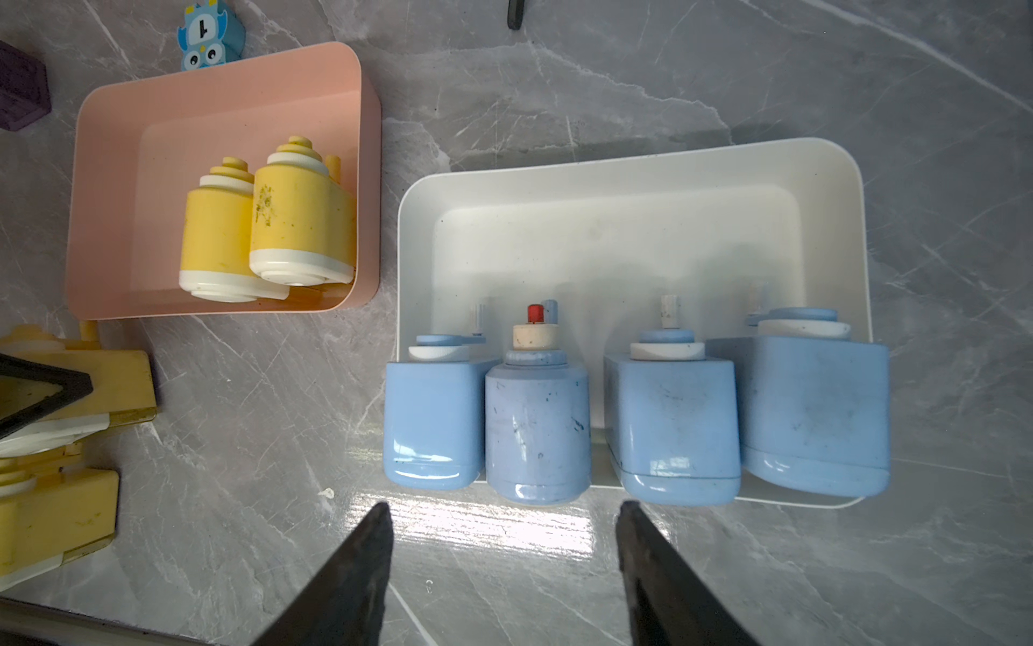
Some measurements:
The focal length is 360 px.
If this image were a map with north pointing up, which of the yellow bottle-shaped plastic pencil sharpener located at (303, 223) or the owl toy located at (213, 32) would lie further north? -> The owl toy.
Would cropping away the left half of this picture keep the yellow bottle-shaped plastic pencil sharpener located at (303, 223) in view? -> No.
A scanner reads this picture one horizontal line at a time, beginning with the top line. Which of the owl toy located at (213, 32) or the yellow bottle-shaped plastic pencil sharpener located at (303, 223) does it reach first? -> The owl toy.
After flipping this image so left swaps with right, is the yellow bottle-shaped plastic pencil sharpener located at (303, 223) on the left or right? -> Right.
